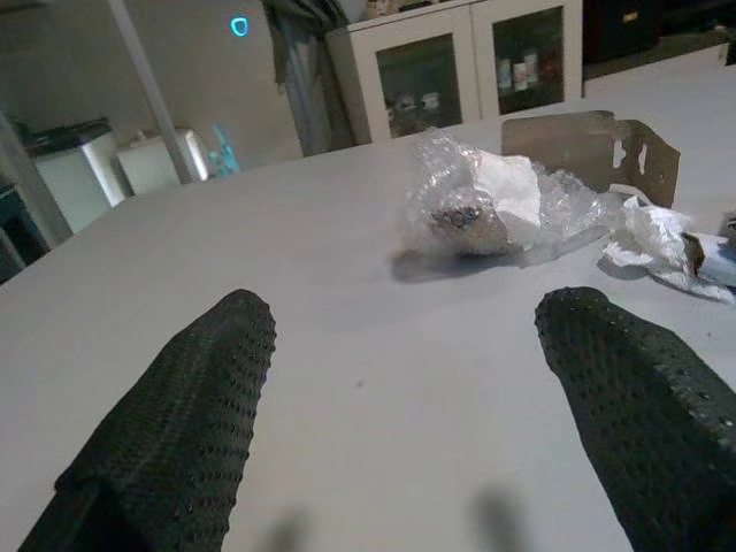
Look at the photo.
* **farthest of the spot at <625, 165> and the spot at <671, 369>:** The spot at <625, 165>.
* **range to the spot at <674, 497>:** 62 millimetres.
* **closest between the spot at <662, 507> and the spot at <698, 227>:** The spot at <662, 507>.
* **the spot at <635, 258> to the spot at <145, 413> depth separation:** 191 millimetres.
